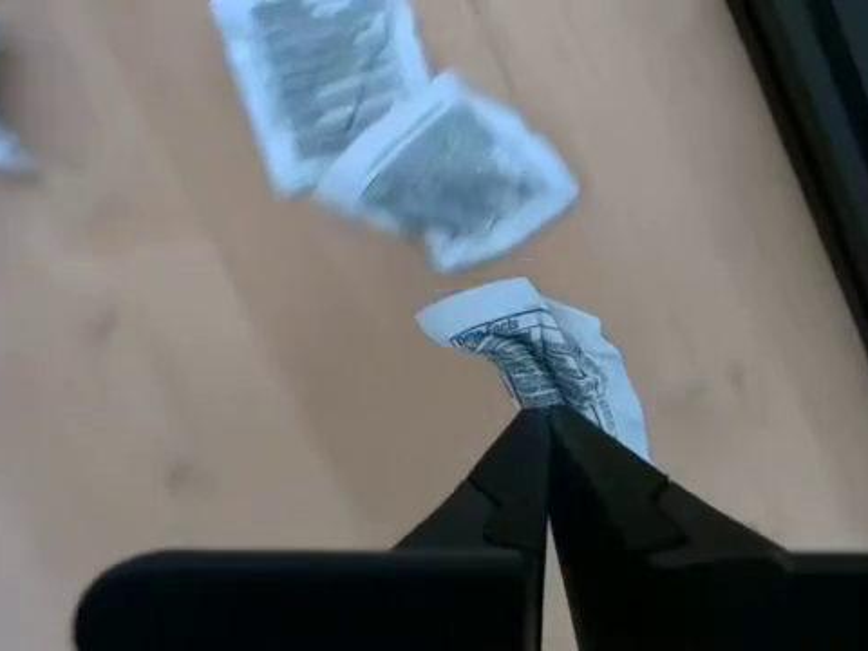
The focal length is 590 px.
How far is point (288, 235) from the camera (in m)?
0.164
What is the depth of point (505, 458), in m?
0.081
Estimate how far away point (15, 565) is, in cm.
17.4
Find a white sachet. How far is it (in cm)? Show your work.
Position in the image: (449, 174)
Edge pixels: (382, 120), (511, 249)
Size in pixels = √((511 - 382)² + (249 - 120)²) = 182 px
Actual size ≈ 4.8 cm
Distance from the camera = focal length · actual size / size in pixels = 590 · 4.8 / 182 = 15.6 cm
